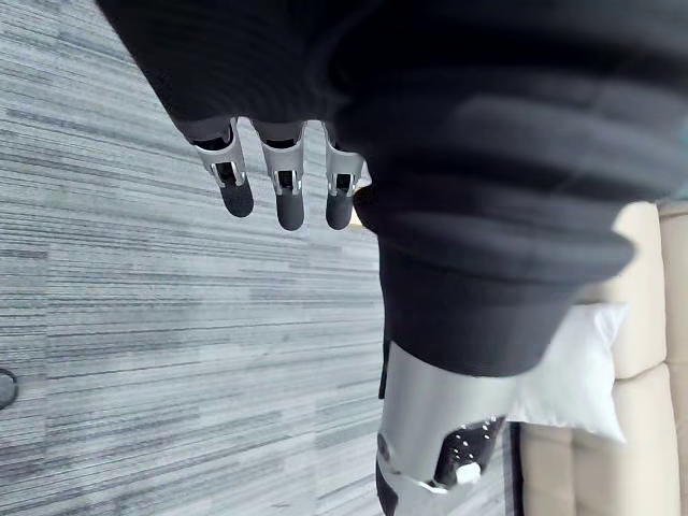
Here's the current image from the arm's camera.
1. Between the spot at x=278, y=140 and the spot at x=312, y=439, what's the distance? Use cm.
About 75.4 cm
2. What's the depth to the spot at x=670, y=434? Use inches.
About 43.7 in
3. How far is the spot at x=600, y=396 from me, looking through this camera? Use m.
About 0.992 m
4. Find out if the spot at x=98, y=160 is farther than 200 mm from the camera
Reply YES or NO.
YES
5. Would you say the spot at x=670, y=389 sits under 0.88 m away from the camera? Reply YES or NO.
NO
